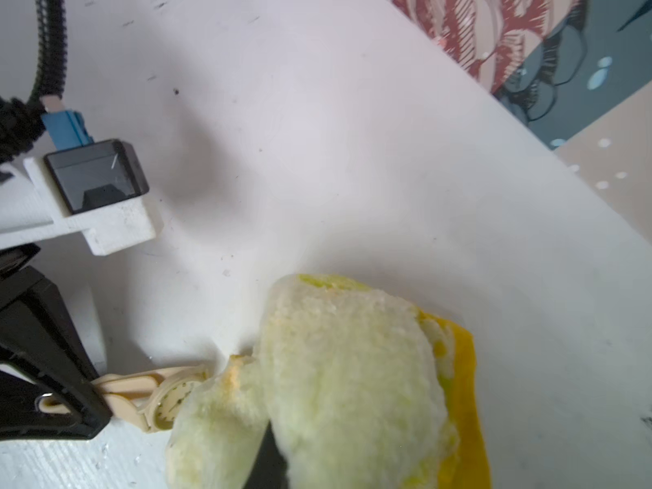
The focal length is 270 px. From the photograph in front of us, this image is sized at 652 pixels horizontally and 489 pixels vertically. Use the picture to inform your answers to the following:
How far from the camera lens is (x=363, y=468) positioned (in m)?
0.06

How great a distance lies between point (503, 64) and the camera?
311 millimetres

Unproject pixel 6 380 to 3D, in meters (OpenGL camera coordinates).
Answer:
(-0.164, -0.065, -0.128)

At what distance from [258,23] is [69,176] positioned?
0.824ft

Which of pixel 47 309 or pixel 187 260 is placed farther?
pixel 187 260

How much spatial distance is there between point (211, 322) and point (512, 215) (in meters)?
0.27

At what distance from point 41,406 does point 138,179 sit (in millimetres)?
123

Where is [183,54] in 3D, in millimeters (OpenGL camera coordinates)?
(-133, 164, -242)

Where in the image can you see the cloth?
(338,372)

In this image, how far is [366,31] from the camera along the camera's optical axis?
29.9 centimetres

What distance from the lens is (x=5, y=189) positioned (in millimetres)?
101

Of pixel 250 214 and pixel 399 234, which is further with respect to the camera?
pixel 399 234

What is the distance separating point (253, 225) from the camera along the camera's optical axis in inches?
8.25

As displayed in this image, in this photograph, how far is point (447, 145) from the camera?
27.5cm

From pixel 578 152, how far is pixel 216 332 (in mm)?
395

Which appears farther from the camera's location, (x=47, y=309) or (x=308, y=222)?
(x=308, y=222)

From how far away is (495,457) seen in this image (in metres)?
0.20

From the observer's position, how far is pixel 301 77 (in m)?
0.26
